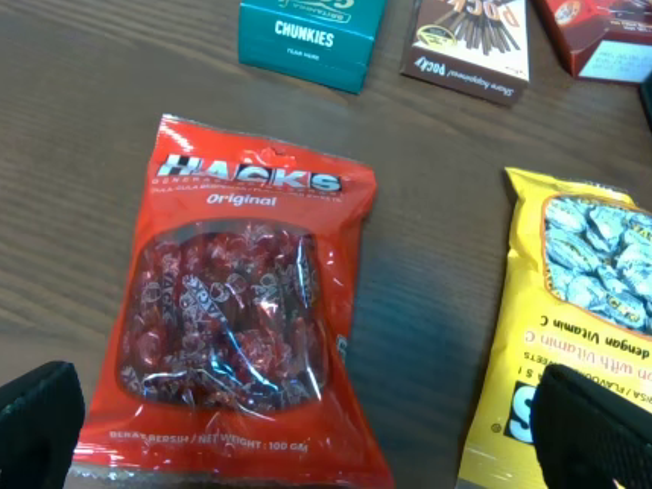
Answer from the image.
Input: how far away is the yellow snack bag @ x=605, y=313 from the camera in this shot
Output: ~20.7 cm
Input: Could you tell me the side and height adjustment to line the gripper up with the teal coconut cookie carton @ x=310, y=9?
Output: Right by 0.4 cm, up by 5.4 cm
Input: What direction, left or right, puts the gripper in line with the yellow snack bag?
Output: Right
Input: The teal coconut cookie carton is how far from the camera?
Output: ~27.9 cm
